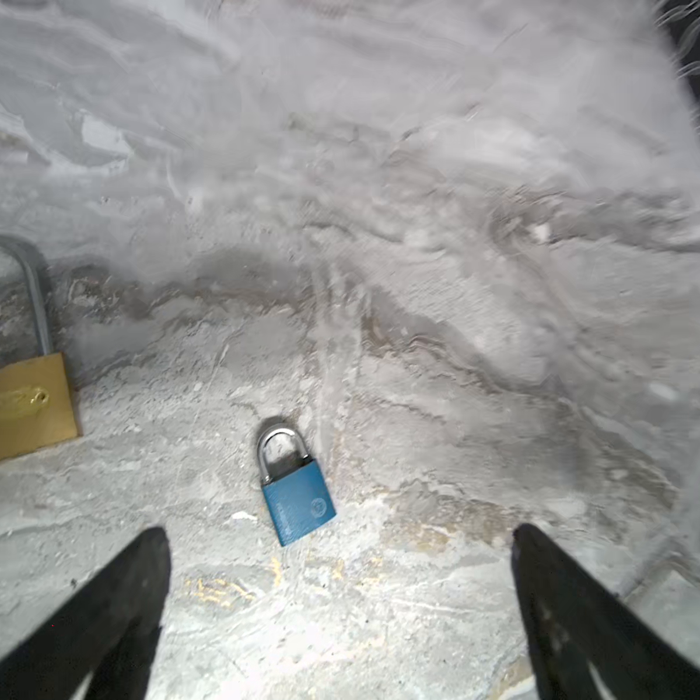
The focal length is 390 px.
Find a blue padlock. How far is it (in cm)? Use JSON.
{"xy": [296, 494], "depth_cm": 23.5}
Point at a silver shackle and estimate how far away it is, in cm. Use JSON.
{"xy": [4, 244], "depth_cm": 22.6}
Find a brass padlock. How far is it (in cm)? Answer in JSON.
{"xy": [4, 412], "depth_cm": 20.0}
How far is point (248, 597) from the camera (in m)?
0.228
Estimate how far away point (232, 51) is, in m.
0.304
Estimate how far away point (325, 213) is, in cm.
29.8
